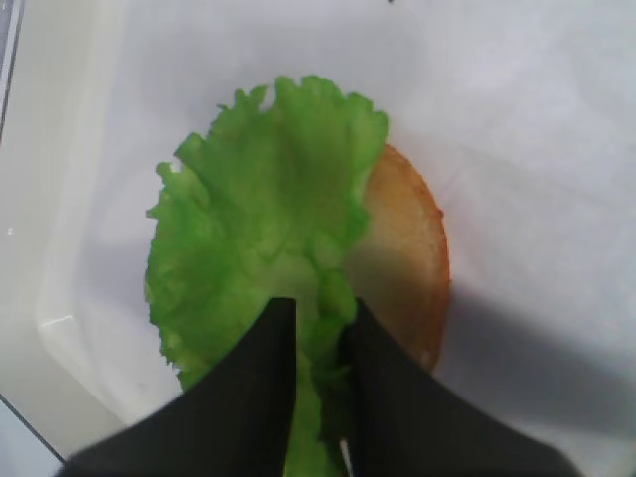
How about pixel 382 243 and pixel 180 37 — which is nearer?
pixel 382 243

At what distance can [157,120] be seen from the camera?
0.18 m

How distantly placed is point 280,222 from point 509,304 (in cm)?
6.6

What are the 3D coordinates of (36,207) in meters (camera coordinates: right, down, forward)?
(-0.123, -0.007, 0.211)

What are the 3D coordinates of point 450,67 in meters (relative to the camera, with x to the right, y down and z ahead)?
(0.035, -0.042, 0.131)

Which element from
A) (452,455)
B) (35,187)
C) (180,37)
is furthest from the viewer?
(35,187)

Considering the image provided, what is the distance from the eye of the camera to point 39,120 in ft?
0.64

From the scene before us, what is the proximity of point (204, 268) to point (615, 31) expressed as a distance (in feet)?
0.41

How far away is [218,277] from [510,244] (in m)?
0.09

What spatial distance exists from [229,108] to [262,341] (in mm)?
85

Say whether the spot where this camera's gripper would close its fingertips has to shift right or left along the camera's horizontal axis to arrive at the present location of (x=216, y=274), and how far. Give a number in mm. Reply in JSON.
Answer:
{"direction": "left", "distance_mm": 32}

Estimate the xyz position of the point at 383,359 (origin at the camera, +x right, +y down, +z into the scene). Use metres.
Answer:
(0.011, 0.024, 0.087)

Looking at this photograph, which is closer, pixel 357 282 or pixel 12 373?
pixel 357 282

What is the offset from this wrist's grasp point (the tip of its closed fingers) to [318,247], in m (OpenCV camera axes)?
(0.000, -0.019, 0.007)

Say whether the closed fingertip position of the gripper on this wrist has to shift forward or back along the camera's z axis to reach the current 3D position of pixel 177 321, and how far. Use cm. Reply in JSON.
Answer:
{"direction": "forward", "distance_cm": 3.4}

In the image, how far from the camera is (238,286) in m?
0.14

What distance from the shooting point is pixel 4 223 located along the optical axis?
0.21 metres

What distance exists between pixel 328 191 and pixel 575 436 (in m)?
0.09

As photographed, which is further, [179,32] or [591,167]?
[179,32]

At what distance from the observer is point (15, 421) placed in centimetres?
25.7

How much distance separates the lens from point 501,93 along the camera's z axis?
0.414ft

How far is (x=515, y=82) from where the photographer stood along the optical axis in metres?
0.12

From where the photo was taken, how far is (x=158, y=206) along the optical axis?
0.16 metres

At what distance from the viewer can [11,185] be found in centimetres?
20.1

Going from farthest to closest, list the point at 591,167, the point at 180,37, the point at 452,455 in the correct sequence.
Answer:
the point at 180,37 > the point at 591,167 > the point at 452,455

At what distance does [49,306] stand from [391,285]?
0.18m

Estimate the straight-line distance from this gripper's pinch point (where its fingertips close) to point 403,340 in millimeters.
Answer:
24
